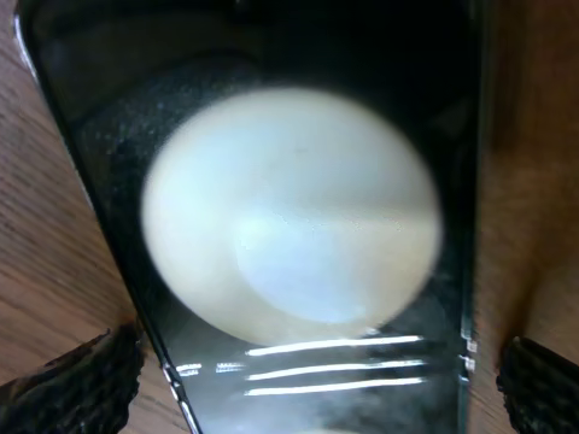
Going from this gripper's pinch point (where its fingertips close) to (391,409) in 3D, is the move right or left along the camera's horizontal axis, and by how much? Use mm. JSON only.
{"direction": "right", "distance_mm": 19}

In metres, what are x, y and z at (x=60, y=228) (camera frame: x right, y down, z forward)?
(-0.052, 0.003, 0.094)

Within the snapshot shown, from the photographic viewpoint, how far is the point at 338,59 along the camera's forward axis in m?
0.069

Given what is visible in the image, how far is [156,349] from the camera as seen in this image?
10.1 cm

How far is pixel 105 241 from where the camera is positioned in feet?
0.312

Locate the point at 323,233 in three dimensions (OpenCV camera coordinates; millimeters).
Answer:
(7, 3, 81)

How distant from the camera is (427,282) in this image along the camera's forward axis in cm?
8.6

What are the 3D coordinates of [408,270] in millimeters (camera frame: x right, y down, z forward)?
(26, 12, 85)

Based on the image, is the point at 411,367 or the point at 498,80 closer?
the point at 498,80

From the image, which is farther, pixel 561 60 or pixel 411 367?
pixel 411 367

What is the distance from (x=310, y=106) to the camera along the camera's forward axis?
0.236ft

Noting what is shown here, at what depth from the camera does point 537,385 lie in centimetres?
8.0

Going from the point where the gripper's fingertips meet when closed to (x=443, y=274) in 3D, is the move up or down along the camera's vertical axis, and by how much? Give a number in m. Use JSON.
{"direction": "up", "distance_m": 0.021}

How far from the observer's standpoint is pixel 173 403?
11.6 cm

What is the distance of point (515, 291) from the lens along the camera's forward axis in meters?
0.091

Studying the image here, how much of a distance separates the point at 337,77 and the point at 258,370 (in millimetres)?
73

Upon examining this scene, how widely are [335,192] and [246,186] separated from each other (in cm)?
1.8

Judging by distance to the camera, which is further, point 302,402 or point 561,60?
point 302,402

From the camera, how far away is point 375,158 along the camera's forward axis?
0.245ft

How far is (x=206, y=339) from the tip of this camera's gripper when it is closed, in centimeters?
2.9

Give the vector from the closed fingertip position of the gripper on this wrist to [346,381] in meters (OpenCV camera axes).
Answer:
(0.007, 0.009, 0.006)

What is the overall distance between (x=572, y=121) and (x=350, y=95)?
4.6cm

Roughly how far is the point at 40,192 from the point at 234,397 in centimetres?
6.8

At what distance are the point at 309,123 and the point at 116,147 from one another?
38 millimetres
